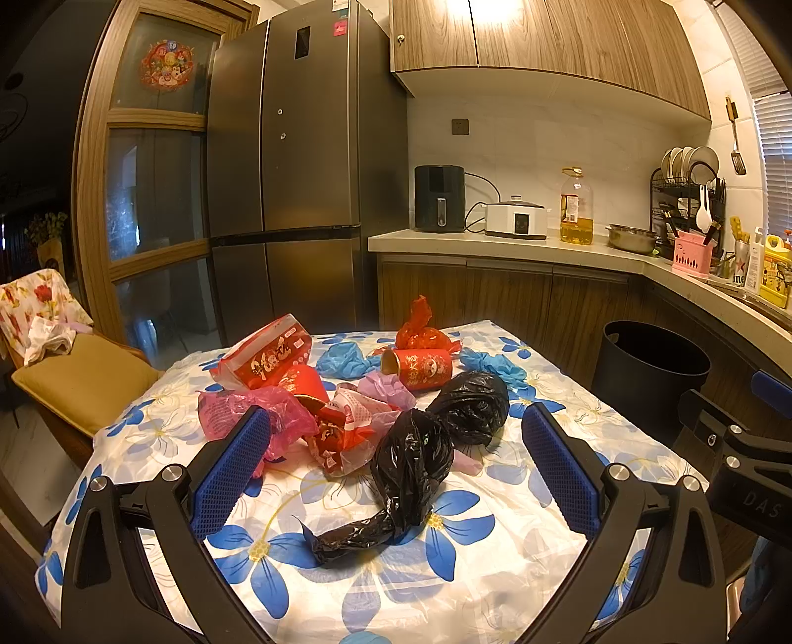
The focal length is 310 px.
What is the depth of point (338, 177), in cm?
86.5
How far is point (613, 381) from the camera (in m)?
0.37
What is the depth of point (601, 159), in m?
1.09
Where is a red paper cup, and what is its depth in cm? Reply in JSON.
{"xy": [419, 367], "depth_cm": 38.0}
